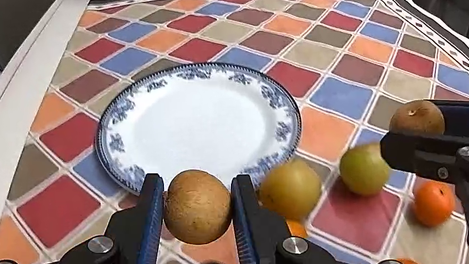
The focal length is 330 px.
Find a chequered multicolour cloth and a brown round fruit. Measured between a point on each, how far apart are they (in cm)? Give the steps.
Chequered multicolour cloth: pixel (370, 38), depth ≈ 49.1 cm
Brown round fruit: pixel (199, 207), depth ≈ 10.7 cm
Difference in the image plane ≈ 32.4 cm
Depth difference = 49.1 − 10.7 = 38.4 cm
Total distance = √(difference in the image plane² + depth difference²) = √(32.4² + 38.4²) = 50.2 cm
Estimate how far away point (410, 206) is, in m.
0.242
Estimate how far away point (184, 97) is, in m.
0.396
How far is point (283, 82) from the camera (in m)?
0.410
